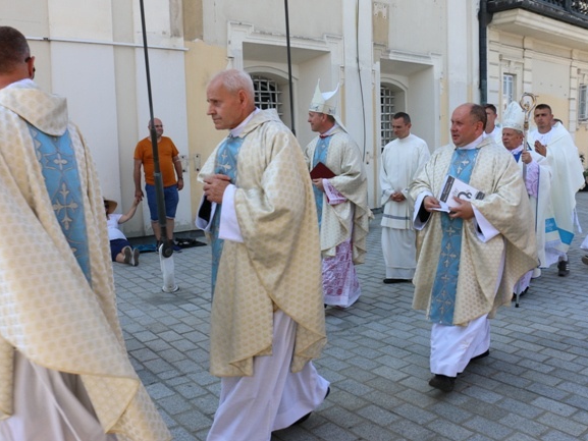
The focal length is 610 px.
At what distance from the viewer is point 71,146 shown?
221 cm

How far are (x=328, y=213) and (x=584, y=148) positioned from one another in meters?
17.2

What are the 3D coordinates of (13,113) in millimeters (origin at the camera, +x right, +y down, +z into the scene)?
(-939, -358, 2008)

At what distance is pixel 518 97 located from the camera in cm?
1633

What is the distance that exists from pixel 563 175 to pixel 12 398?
7006 millimetres

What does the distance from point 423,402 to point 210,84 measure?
222 centimetres

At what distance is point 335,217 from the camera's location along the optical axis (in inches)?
222

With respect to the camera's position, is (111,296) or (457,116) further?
(457,116)

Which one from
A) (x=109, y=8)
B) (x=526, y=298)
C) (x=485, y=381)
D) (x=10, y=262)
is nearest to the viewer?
(x=10, y=262)

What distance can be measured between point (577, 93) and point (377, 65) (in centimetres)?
993

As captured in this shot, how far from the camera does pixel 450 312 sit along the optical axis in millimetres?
3858

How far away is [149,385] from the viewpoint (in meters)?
3.91

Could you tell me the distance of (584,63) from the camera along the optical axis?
19.4 meters

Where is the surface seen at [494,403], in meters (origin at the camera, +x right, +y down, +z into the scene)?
(1.19, 1.09, 3.61)

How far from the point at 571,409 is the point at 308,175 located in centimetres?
207

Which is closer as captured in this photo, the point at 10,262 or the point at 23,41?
the point at 10,262

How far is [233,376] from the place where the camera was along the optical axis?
293 centimetres

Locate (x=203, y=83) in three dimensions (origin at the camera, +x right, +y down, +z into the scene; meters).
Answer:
(-1.45, -2.20, 9.64)

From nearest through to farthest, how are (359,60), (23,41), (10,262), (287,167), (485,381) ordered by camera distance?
(10,262)
(23,41)
(287,167)
(485,381)
(359,60)

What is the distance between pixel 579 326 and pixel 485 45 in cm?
1106

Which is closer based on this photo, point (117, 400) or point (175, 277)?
point (117, 400)

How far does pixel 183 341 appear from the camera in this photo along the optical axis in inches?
188

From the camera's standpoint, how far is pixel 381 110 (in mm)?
14148
